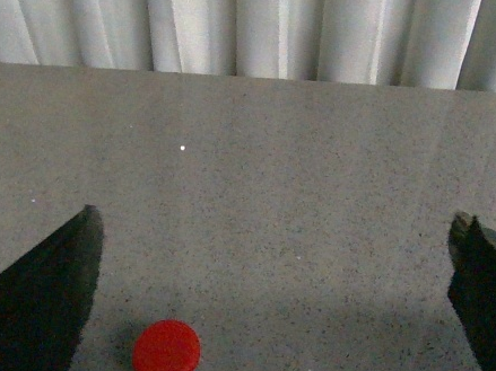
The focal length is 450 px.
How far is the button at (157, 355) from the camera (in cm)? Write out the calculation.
Physical span ≈ 3.9 cm
Edges: (132, 355), (200, 355)
Span in the image = 200 − 132 = 68 px
Distance = focal length × physical span / span in the image = 450 × 3.9 / 68 = 25.8 cm
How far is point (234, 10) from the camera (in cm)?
66.8
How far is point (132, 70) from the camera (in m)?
0.759
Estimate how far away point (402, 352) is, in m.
0.327
